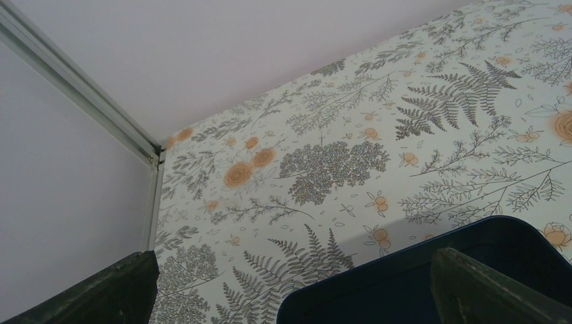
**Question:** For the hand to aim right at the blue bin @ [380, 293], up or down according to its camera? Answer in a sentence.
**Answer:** Going by the hand-eye camera, the hand must shift toward the blue bin @ [380, 293] down.

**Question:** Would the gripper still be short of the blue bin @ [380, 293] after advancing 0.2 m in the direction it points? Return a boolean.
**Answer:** False

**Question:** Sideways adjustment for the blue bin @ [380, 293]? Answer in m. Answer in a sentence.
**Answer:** Taken left-right from the claw, the blue bin @ [380, 293] is located 0.074 m to the right.

